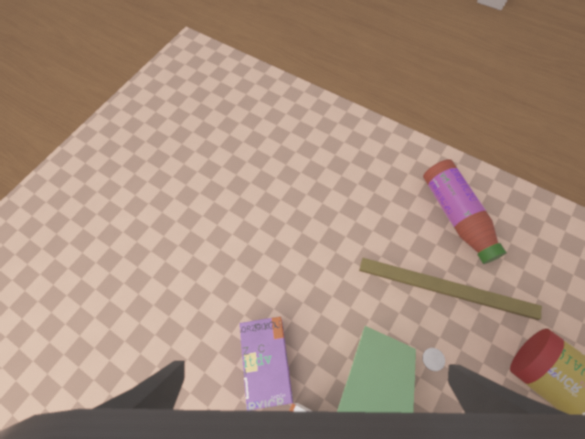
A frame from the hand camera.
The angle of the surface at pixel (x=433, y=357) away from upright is 90 degrees.
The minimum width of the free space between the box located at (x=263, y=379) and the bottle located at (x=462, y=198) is 24cm.
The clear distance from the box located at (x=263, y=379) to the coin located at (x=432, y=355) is 15cm.
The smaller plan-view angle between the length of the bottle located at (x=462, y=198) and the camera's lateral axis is 70 degrees.
